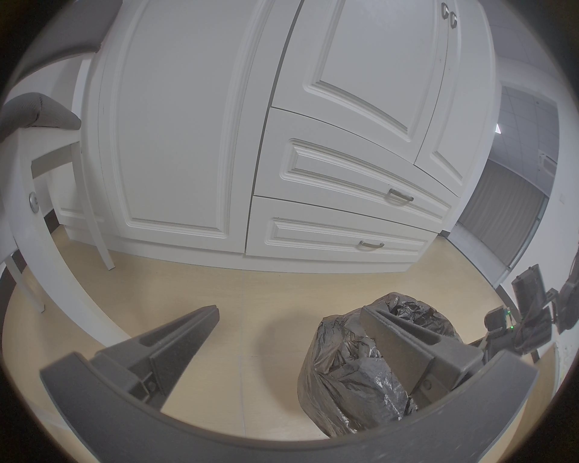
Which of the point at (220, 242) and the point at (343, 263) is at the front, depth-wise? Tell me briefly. It looks like the point at (220, 242) is nearer.
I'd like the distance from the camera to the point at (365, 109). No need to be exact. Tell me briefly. Somewhere near 256 millimetres.
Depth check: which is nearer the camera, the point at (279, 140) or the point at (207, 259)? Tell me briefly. I'd say the point at (279, 140).
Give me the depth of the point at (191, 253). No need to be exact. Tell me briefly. About 411 millimetres.
